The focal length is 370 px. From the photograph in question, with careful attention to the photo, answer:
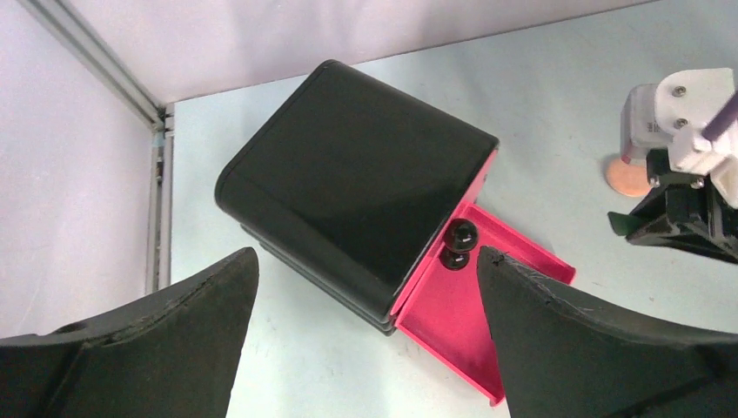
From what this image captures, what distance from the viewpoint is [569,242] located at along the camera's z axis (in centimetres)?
47.1

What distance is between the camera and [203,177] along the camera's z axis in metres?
0.557

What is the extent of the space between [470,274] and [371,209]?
20.2cm

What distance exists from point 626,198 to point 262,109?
0.544 meters

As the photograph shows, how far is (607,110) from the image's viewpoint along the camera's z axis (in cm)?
54.7

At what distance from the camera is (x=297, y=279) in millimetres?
476

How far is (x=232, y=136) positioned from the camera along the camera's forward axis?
583mm

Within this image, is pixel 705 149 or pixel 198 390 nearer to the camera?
pixel 198 390

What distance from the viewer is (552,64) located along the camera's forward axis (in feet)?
1.936

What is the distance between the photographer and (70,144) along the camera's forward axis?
17.69 inches

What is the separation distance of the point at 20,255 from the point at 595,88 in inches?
29.44

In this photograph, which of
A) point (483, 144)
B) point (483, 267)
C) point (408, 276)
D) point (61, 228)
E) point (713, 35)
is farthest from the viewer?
point (713, 35)

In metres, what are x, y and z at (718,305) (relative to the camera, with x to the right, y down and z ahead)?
(0.400, 0.109, 0.427)

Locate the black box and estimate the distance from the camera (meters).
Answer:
[348, 173], 0.328 meters

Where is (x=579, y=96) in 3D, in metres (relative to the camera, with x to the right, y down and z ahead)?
(0.315, -0.173, 0.561)

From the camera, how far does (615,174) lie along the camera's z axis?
0.493 meters

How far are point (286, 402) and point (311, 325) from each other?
8.8 cm

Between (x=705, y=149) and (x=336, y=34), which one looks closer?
(x=705, y=149)
